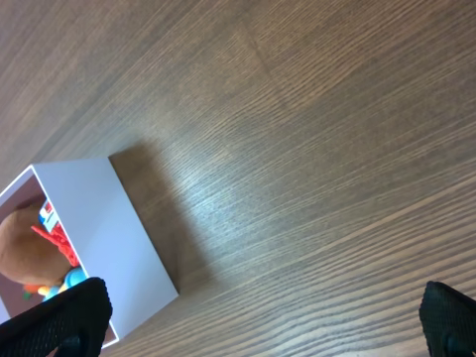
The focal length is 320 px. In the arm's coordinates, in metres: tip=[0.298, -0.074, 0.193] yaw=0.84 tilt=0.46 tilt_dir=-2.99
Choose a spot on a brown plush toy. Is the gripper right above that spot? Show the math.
Brown plush toy: pixel (28, 259)
Where the gripper would land: (349, 186)
Offset right in the picture ≈ -0.338 m
Offset up in the picture ≈ -0.095 m
Picture right, in the arm's axes = (cos(yaw), sin(yaw)) = (cos(0.84), sin(0.84)) = (0.667, 0.745)
Picture up, in the arm's axes = (-sin(yaw), cos(yaw)) = (-0.745, 0.667)
Move = offset right × picture right + offset up × picture up = -0.338 × (0.667, 0.745) + (-0.095) × (-0.745, 0.667) = (-0.155, -0.315) m
Target = tip + move = (0.298, -0.074) + (-0.155, -0.315) = (0.143, -0.389) m
Distance to move = √((-0.155)² + (-0.315)²) = 0.351 m
Lined up (within 0.02 m)? 0.351 ≥ 0.02, so no
